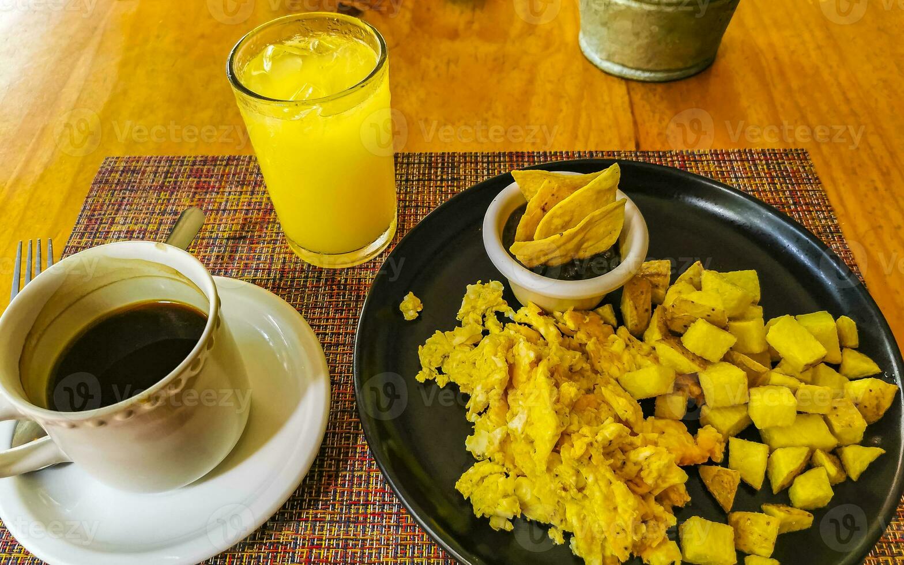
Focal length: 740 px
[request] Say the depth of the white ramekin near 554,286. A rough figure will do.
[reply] 36 centimetres or so.
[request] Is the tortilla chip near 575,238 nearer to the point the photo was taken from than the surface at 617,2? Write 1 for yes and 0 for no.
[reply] 1
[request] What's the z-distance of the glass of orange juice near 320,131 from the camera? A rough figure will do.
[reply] It's roughly 36 centimetres from the lens.
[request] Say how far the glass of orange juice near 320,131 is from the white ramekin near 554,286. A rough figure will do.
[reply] Estimated: 14 centimetres.
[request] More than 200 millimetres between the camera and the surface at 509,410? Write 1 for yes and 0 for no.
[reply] 1
